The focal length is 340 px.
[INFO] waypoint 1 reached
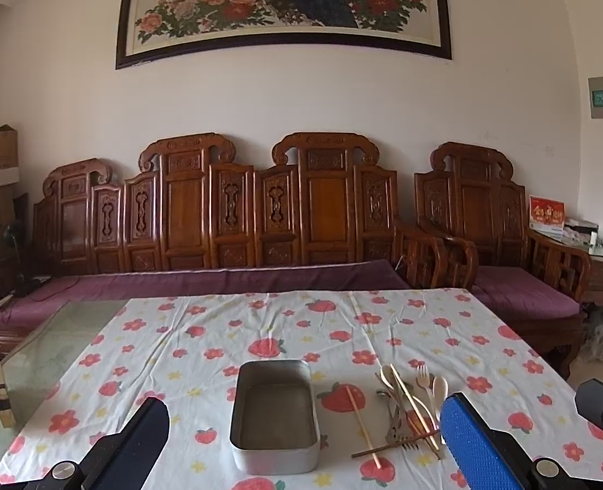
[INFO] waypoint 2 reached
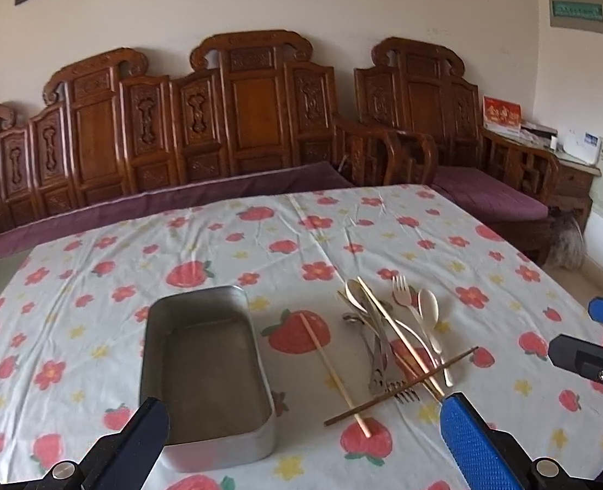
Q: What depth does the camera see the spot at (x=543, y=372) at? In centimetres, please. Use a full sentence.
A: From where the picture was taken, the spot at (x=543, y=372) is about 32 centimetres away.
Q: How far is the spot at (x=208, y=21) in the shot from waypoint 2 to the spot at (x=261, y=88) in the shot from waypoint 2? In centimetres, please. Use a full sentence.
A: The spot at (x=208, y=21) in the shot from waypoint 2 and the spot at (x=261, y=88) in the shot from waypoint 2 sit about 42 centimetres from each other.
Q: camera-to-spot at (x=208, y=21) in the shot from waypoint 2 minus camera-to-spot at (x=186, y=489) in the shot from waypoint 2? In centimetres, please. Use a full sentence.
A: The distance from the camera to the spot at (x=208, y=21) in the shot from waypoint 2 exceeds that to the spot at (x=186, y=489) in the shot from waypoint 2 by 98 centimetres.
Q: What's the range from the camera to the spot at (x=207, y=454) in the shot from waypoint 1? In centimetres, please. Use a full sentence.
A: The z-distance from the camera to the spot at (x=207, y=454) in the shot from waypoint 1 is 40 centimetres.
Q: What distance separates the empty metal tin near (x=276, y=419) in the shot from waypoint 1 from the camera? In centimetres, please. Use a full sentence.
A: The empty metal tin near (x=276, y=419) in the shot from waypoint 1 is at a depth of 48 centimetres.
